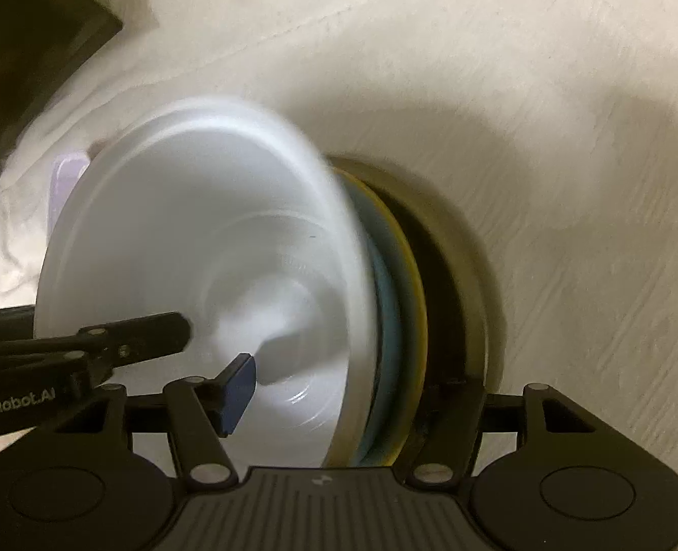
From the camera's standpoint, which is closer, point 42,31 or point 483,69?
point 483,69

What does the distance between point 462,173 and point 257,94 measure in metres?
0.17

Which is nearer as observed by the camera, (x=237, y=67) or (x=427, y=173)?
(x=427, y=173)

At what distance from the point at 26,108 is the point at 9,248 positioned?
0.23 meters

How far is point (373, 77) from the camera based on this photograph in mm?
221

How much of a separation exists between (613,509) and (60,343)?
16.5 cm

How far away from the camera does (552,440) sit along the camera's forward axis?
0.203 feet

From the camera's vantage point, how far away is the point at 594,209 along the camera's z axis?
0.17 m

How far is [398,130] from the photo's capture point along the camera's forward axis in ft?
0.70

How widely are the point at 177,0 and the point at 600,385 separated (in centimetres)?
44.9

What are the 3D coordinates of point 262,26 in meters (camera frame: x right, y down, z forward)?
(-0.062, -0.208, 0.264)

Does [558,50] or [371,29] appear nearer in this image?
[558,50]

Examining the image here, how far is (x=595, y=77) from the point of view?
157 mm

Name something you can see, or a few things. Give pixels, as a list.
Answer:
- white bowl (195,245)

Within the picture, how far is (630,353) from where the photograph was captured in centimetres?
16.9

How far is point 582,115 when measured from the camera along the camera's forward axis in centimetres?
16.1

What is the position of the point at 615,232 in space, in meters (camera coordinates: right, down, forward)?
(0.158, -0.025, 0.174)

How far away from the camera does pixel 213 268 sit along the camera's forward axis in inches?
6.75
